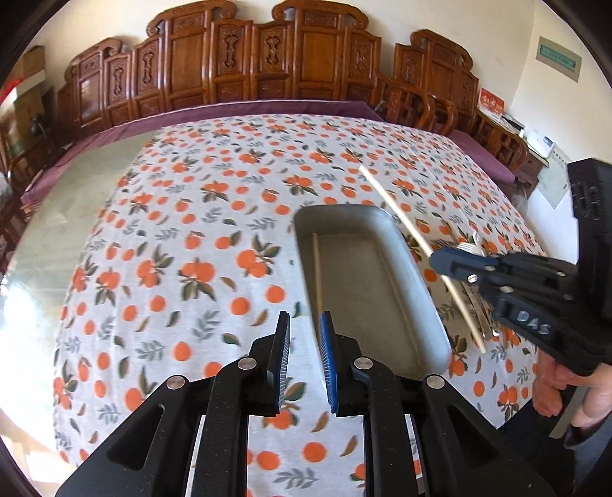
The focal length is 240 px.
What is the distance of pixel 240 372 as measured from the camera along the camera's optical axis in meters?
0.072

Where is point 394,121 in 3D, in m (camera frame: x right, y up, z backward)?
(0.417, 0.649, -0.905)

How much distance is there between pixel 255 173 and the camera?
0.386m

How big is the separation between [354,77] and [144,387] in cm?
146.1

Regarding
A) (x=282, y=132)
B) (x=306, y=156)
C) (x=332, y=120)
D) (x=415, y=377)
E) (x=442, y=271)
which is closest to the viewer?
(x=442, y=271)

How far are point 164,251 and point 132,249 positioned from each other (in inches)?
2.27

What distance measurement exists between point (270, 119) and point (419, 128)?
1.954 ft

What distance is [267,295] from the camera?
0.826ft

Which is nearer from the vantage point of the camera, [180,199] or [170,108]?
[180,199]

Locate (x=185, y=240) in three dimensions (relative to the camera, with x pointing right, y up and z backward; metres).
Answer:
(-0.162, 0.027, -0.286)

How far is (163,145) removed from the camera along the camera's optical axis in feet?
1.478

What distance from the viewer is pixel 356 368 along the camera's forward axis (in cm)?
7.5

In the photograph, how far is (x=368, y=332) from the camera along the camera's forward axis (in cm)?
23.4

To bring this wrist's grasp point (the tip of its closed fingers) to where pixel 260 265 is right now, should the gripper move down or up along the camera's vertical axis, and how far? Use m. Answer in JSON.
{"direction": "up", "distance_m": 0.029}

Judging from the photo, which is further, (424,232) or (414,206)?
(414,206)

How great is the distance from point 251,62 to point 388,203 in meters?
1.131

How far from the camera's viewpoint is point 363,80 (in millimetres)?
1000

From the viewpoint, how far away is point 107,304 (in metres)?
0.215

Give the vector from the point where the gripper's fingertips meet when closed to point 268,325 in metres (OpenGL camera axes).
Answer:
(-0.038, -0.032, -0.101)

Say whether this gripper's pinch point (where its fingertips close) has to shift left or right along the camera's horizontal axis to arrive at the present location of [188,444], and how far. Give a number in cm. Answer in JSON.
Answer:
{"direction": "left", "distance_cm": 3.6}

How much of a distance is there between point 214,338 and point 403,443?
0.696 feet

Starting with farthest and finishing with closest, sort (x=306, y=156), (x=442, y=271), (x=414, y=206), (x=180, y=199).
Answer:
1. (x=306, y=156)
2. (x=414, y=206)
3. (x=180, y=199)
4. (x=442, y=271)

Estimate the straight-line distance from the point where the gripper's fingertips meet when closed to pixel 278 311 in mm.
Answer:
117

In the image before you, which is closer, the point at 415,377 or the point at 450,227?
the point at 415,377

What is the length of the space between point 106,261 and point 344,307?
334 mm

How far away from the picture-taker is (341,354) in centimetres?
8.7

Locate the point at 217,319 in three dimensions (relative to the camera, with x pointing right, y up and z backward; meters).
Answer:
(-0.093, -0.062, -0.229)
